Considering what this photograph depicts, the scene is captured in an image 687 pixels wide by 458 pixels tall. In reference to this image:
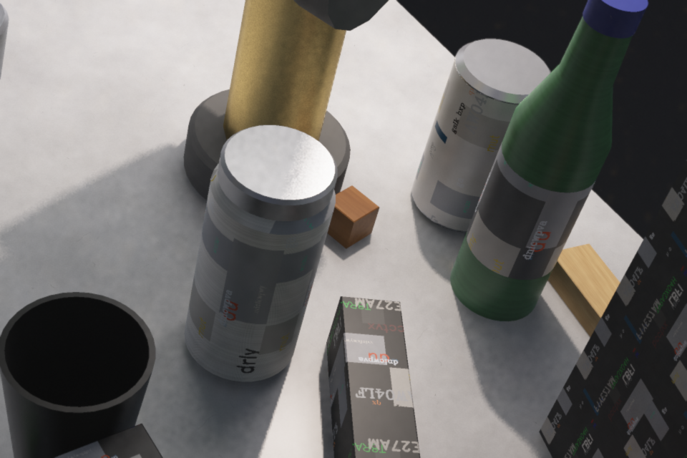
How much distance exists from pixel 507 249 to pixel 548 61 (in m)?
1.940

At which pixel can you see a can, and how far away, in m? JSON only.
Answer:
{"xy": [472, 127], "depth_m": 0.744}

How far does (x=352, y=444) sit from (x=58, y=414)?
0.165 metres

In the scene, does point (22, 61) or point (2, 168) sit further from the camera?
point (22, 61)

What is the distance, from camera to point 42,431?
1.722 ft

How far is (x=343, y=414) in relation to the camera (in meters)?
0.637

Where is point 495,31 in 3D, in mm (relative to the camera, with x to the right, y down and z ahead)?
(343, -446, 2626)

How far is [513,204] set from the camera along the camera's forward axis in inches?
27.25

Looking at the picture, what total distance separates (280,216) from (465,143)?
0.690 ft

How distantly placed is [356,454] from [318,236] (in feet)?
0.376

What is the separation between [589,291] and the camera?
2.501 ft

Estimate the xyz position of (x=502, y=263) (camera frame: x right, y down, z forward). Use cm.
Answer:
(9.8, 2.1, 72.1)

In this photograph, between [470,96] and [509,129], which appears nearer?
[509,129]

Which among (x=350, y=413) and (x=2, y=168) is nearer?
(x=350, y=413)

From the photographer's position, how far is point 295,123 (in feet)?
2.436

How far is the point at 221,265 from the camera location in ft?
2.011

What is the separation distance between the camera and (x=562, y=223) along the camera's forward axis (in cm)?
69.8

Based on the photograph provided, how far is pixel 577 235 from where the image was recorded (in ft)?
2.728
